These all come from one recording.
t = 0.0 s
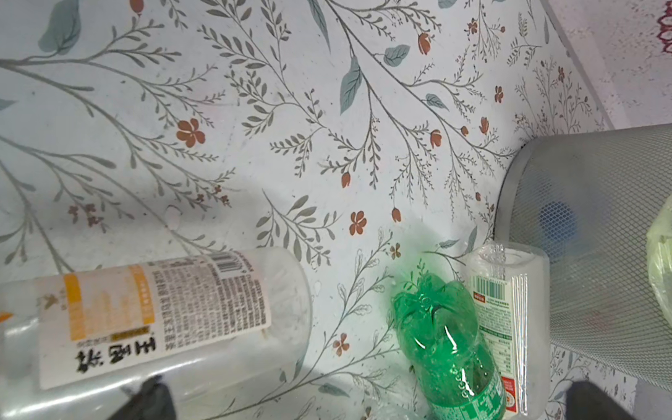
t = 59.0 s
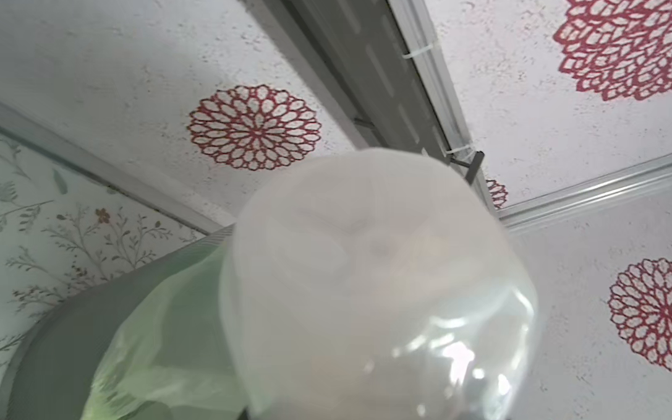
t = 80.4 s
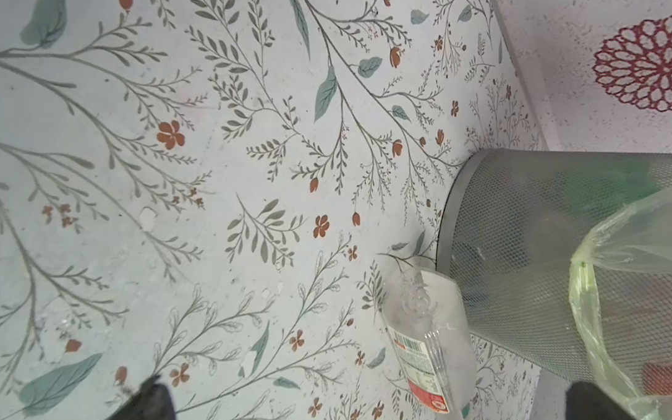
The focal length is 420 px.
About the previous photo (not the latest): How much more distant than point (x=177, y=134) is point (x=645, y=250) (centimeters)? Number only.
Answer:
14.5
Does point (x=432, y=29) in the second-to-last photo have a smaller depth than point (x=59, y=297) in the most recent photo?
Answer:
nope
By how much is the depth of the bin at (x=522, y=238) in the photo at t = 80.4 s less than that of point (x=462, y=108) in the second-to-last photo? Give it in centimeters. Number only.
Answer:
11.3
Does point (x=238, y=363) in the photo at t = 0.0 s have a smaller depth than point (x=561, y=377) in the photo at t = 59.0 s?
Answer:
yep
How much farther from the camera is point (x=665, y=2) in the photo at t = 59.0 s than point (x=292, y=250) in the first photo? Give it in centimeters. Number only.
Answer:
14.2
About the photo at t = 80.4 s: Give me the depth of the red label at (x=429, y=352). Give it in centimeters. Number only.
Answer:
35.2
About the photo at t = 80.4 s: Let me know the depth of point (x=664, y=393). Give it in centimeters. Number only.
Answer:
29.7
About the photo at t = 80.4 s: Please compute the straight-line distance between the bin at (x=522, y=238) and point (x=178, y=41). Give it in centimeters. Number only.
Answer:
32.6
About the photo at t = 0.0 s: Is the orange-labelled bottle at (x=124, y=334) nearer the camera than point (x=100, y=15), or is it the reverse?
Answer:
orange-labelled bottle at (x=124, y=334)
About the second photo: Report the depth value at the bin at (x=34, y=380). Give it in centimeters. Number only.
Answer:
37.9
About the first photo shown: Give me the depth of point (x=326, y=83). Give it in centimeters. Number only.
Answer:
27.4
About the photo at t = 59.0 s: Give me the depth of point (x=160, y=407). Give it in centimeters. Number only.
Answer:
27.2
